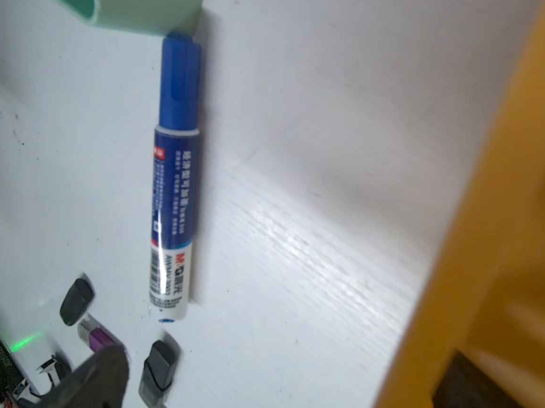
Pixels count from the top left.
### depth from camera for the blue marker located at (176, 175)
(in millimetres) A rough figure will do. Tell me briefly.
The depth is 136 millimetres.

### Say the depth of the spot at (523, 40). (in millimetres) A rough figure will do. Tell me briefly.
Depth: 78 millimetres.

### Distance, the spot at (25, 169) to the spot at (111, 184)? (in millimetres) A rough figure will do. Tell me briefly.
I'd say 106 millimetres.

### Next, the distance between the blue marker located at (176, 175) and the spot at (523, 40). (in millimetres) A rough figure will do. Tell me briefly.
Estimated: 122 millimetres.

